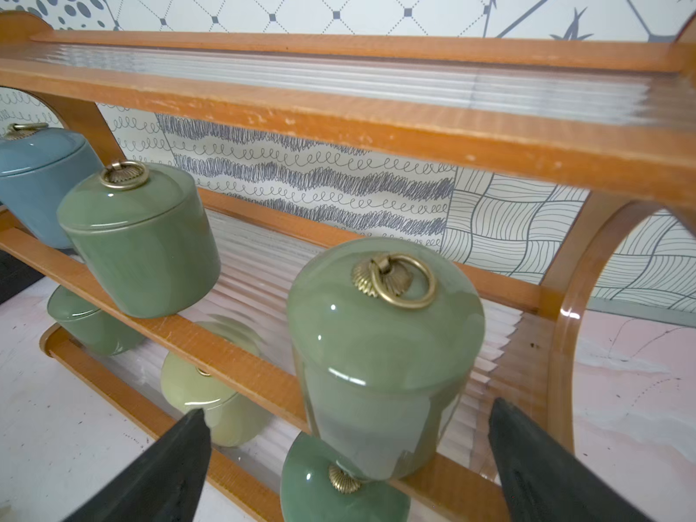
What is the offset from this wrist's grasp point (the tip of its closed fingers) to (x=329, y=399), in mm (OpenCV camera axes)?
(-7, -3, 7)

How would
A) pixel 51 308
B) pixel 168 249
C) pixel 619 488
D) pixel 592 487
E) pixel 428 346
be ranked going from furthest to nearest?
pixel 51 308 → pixel 619 488 → pixel 168 249 → pixel 428 346 → pixel 592 487

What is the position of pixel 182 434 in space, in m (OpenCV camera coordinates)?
(-0.047, 0.046, 0.085)

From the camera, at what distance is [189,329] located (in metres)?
0.199

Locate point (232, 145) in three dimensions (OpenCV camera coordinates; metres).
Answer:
(-0.161, -0.150, 0.402)

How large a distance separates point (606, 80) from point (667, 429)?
1.149 ft

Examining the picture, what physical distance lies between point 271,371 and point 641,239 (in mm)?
431

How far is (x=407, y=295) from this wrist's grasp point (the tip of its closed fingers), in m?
0.043

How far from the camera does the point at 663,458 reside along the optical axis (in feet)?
0.884

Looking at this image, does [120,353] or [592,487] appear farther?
[120,353]

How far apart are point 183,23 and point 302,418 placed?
393mm

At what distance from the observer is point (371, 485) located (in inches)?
6.75

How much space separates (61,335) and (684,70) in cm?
55.3

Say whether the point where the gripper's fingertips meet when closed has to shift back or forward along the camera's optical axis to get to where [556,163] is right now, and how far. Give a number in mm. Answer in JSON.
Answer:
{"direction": "back", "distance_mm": 30}

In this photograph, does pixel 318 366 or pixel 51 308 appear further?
pixel 51 308

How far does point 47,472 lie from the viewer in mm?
286

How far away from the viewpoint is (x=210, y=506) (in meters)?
0.262

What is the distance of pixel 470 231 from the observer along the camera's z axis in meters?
0.391

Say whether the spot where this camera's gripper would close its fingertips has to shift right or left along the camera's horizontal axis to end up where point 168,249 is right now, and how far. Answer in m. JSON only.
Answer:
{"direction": "left", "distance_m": 0.110}

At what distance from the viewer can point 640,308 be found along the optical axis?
0.393 metres

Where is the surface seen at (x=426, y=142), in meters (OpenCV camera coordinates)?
(0.020, -0.029, 0.076)

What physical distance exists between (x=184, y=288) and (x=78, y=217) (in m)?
0.067

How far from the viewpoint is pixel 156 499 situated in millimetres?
74

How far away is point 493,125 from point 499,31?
0.853ft

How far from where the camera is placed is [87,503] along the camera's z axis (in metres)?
0.063

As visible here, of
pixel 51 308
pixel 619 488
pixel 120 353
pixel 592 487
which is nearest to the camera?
pixel 592 487

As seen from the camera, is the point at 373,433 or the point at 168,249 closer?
the point at 373,433
